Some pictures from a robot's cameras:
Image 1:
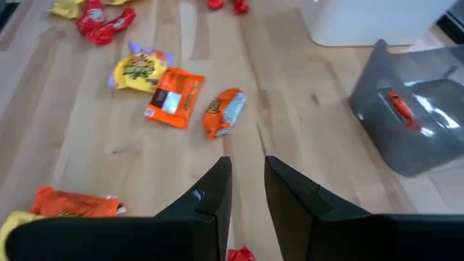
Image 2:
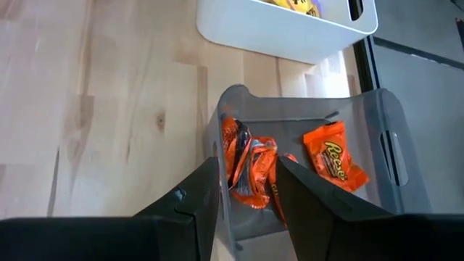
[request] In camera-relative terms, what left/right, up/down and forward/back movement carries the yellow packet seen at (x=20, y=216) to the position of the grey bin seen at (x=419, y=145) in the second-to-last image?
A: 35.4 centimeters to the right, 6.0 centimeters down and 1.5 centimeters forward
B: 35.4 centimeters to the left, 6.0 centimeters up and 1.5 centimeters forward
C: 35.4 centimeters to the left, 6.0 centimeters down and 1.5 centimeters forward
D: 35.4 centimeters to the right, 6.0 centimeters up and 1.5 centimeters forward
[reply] D
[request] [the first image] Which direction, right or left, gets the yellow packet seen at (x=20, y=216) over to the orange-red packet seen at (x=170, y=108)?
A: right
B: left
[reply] A
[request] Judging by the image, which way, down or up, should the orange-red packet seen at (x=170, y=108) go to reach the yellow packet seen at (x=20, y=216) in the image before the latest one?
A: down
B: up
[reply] A
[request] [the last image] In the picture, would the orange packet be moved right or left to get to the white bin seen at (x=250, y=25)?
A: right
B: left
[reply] B
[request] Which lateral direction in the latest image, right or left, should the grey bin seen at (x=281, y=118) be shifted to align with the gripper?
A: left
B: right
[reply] A
